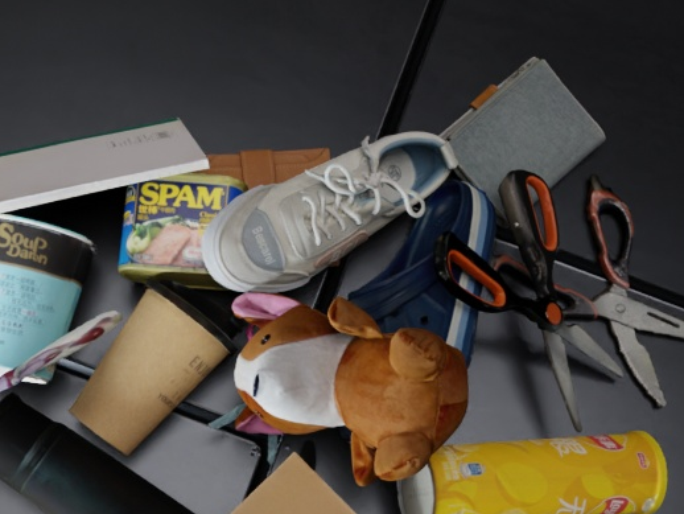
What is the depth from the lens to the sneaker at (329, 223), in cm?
98.6
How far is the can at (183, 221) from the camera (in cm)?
99.8
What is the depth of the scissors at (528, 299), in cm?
100.2
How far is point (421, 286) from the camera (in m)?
0.953
